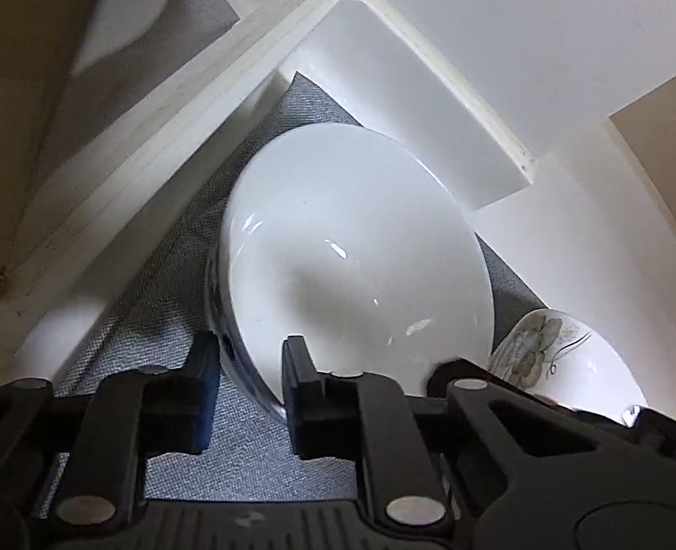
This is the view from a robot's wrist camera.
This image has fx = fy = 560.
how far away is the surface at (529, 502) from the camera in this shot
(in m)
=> The depth is 0.066 meters.
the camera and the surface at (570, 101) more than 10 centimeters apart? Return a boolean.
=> true
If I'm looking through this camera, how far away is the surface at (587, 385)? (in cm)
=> The surface at (587, 385) sits about 32.4 centimeters away.
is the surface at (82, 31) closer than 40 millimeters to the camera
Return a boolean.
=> false
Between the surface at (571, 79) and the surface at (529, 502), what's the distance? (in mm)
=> I'd say 252 millimeters.
